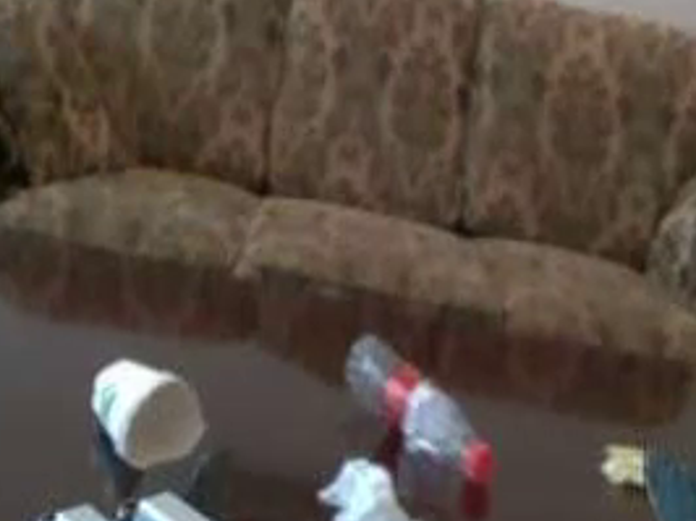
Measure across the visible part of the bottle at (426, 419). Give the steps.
Physical span: about 19.9 cm
Edge pixels: (352, 350), (487, 477)
Span in the image = sqrt((487 - 352)^2 + (477 - 350)^2) = 185 px
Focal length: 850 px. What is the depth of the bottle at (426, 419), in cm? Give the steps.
Distance from the camera = focal length * physical span / span in the image = 850 * 19.9 / 185 = 91.4 cm
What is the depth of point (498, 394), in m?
1.17
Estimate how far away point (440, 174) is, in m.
2.40
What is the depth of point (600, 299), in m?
1.94
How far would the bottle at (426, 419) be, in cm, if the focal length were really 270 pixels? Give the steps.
Distance from the camera = focal length * physical span / span in the image = 270 * 19.9 / 185 = 29.0 cm
